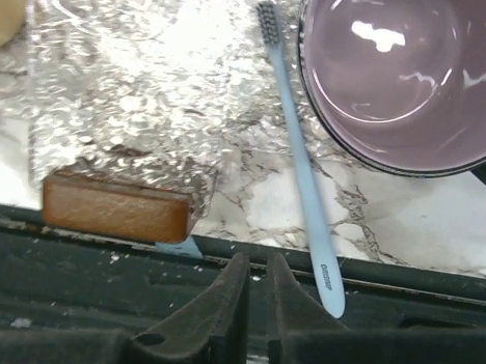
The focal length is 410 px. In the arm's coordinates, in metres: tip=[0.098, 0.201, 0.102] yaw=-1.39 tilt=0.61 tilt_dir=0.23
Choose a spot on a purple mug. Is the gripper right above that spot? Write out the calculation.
Purple mug: pixel (435, 60)
Going straight down, the gripper lands at: (273, 203)
Gap right in the picture: about 0.086 m
Gap up in the picture: about 0.078 m
Picture right, in the arm's axes = (cos(yaw), sin(yaw)) = (cos(-1.39), sin(-1.39)) = (0.180, -0.984)
Picture up, in the arm's axes = (-sin(yaw), cos(yaw)) = (0.984, 0.180)
Move = gap right * picture right + gap up * picture up = 0.086 * (0.180, -0.984) + 0.078 * (0.984, 0.180) = (0.092, -0.071) m
Goal = tip + move = (0.098, 0.201) + (0.092, -0.071) = (0.190, 0.130) m
Length of the move = sqrt(0.092^2 + (-0.071)^2) = 0.116 m
Lined up (within 0.02 m)? 0.116 >= 0.02, so no
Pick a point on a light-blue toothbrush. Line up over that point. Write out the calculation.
Light-blue toothbrush: pixel (322, 254)
Going straight down, the gripper lands at: (273, 203)
Gap right in the picture: about 0.029 m
Gap up in the picture: about -0.030 m
Picture right, in the arm's axes = (cos(yaw), sin(yaw)) = (cos(-1.39), sin(-1.39)) = (0.180, -0.984)
Picture up, in the arm's axes = (-sin(yaw), cos(yaw)) = (0.984, 0.180)
Move = gap right * picture right + gap up * picture up = 0.029 * (0.180, -0.984) + (-0.030) * (0.984, 0.180) = (-0.024, -0.034) m
Goal = tip + move = (0.098, 0.201) + (-0.024, -0.034) = (0.074, 0.167) m
Length of the move = sqrt((-0.024)^2 + (-0.034)^2) = 0.042 m
Lined up to begin with (within 0.02 m)? 0.042 >= 0.02, so no
